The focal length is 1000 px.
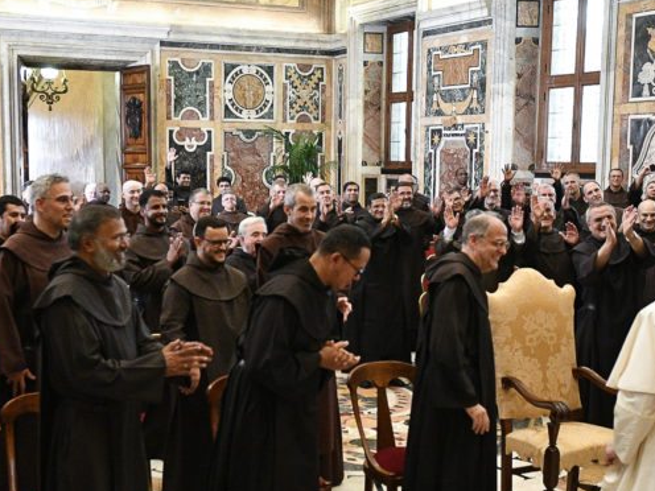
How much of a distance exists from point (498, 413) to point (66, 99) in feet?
60.3

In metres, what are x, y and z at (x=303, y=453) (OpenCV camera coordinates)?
(-0.10, 0.90, 4.27)

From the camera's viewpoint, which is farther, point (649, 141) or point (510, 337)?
point (649, 141)

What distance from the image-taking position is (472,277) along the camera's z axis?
4.79 m

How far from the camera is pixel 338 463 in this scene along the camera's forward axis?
6106 mm

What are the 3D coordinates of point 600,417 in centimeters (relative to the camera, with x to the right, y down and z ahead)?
(196, 125, 735)

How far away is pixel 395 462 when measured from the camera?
5125mm

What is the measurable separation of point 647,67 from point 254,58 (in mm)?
7550

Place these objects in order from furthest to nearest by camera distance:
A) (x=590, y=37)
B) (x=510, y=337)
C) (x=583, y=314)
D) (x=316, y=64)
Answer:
(x=316, y=64)
(x=590, y=37)
(x=583, y=314)
(x=510, y=337)

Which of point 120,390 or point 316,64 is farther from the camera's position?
point 316,64

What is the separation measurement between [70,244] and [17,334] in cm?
151

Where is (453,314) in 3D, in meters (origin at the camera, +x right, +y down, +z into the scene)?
(0.58, 0.33, 4.71)

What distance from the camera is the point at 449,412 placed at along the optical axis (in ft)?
15.7

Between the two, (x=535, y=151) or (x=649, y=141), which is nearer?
(x=649, y=141)

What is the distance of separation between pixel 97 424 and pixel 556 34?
11.8m

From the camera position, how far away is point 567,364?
599cm

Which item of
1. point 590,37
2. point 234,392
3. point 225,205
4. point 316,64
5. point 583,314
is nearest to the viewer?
point 234,392

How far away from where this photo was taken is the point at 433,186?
15.8 m

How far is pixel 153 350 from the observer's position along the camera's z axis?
3.96 metres

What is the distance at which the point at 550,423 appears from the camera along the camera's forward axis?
548 cm

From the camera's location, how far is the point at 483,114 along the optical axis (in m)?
14.7

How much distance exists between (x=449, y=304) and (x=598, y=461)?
5.33 feet

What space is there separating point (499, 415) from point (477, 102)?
958 centimetres
